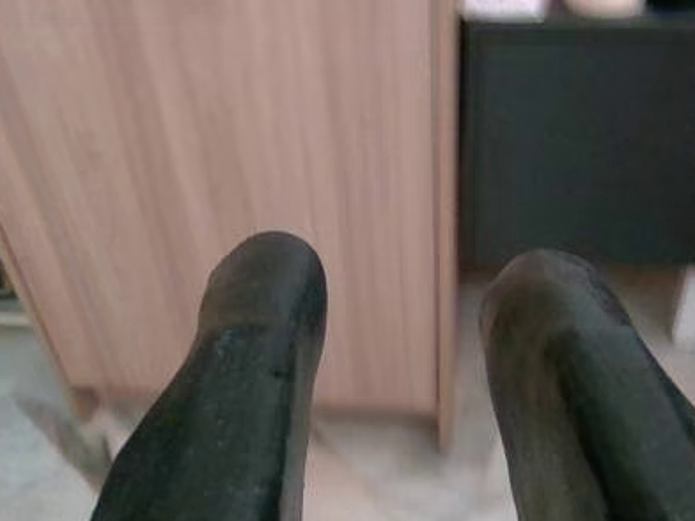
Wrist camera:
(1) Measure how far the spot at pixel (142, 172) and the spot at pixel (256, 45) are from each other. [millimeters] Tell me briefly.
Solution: It comes to 216mm.
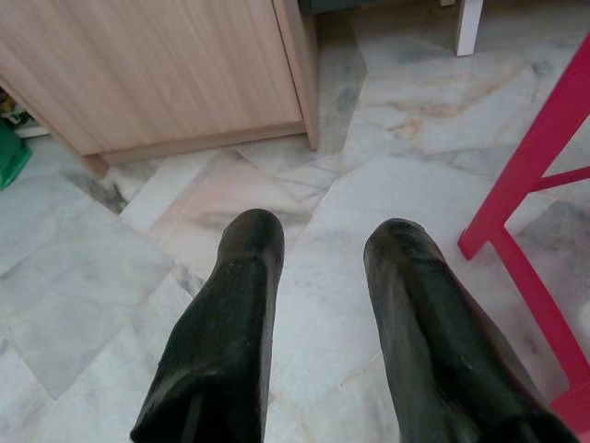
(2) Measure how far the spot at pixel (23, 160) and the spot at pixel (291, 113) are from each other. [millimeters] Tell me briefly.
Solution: It comes to 824mm.
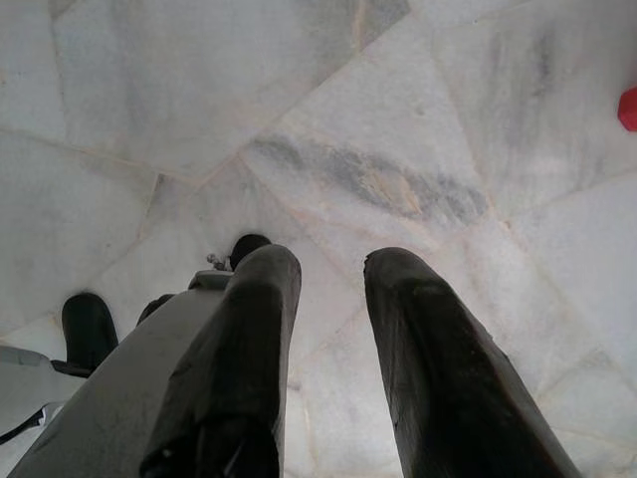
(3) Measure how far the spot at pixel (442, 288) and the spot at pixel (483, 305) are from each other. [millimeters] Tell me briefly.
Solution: It comes to 652mm.
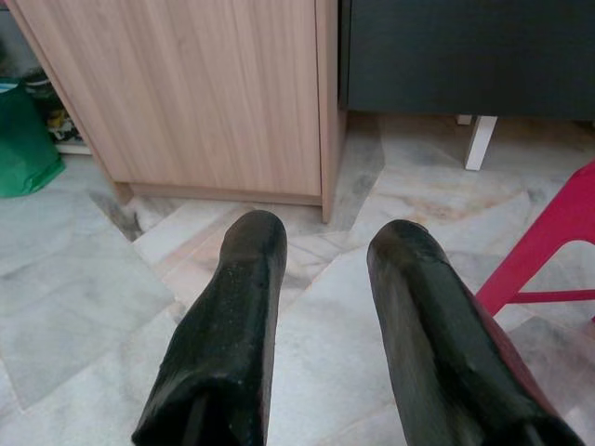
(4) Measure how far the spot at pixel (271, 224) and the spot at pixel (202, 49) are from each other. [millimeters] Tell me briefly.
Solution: It comes to 668mm.
